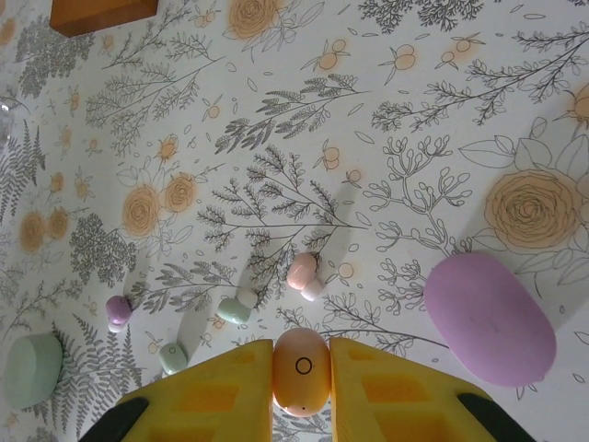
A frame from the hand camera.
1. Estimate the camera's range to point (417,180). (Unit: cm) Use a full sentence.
From the lens, point (417,180) is about 19.4 cm away.
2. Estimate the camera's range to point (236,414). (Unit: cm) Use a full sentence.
From the lens, point (236,414) is about 5.9 cm away.
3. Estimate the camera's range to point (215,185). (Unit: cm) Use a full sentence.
From the lens, point (215,185) is about 25.3 cm away.
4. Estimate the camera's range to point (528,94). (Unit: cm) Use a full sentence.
From the lens, point (528,94) is about 17.5 cm away.
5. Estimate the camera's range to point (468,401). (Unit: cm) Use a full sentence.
From the lens, point (468,401) is about 6.1 cm away.
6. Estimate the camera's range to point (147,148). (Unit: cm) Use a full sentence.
From the lens, point (147,148) is about 28.6 cm away.
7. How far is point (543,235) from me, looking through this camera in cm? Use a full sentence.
The depth of point (543,235) is 16.7 cm.
